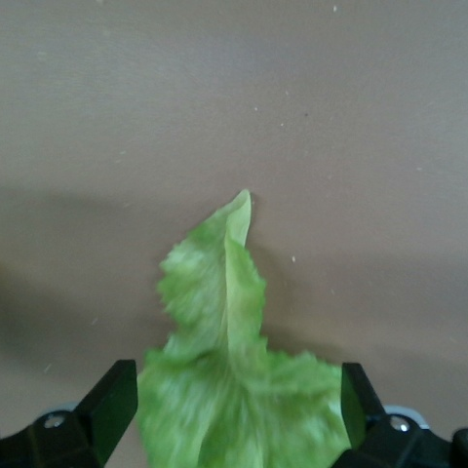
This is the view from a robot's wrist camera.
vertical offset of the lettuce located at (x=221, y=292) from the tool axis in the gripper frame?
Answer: up: 2.8 cm
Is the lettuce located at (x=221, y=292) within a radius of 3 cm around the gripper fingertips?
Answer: nope
